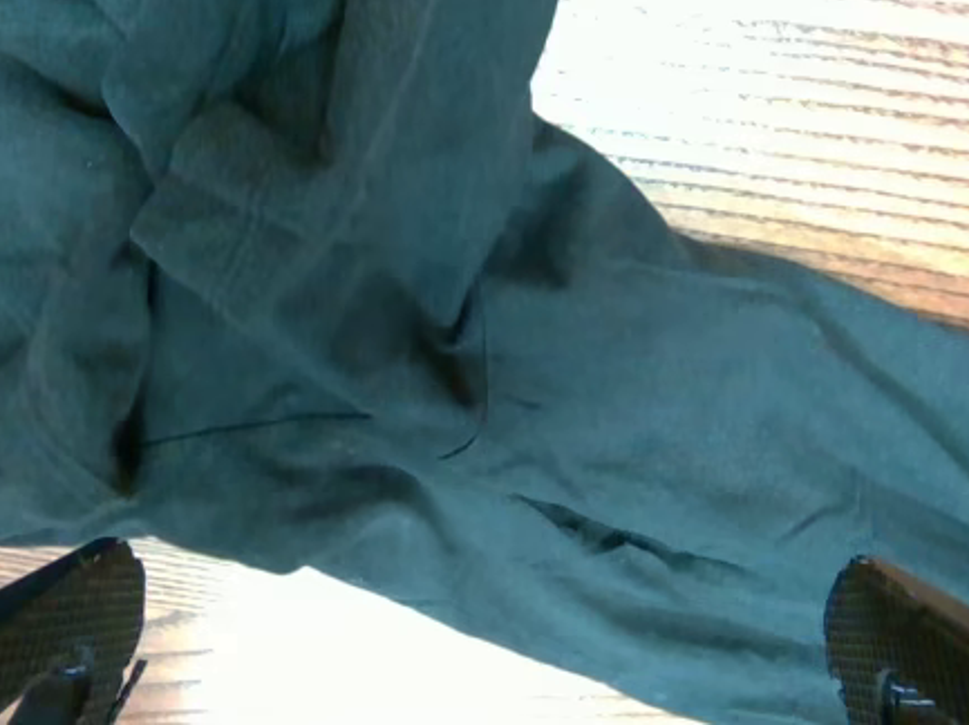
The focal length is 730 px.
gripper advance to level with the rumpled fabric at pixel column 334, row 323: 11.4 cm
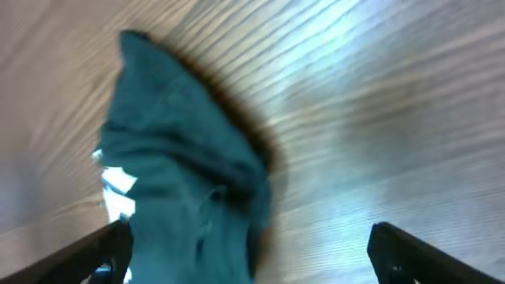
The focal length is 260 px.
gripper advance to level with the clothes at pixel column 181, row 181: 11.8 cm
